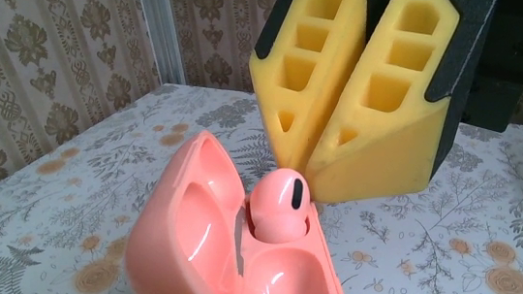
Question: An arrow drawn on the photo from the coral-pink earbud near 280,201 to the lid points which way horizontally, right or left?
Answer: Left

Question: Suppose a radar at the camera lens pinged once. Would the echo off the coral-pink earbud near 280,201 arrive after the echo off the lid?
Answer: Yes

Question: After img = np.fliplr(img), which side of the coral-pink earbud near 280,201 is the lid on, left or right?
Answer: Right

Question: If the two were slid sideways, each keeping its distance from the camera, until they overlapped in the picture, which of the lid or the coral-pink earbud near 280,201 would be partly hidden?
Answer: The coral-pink earbud

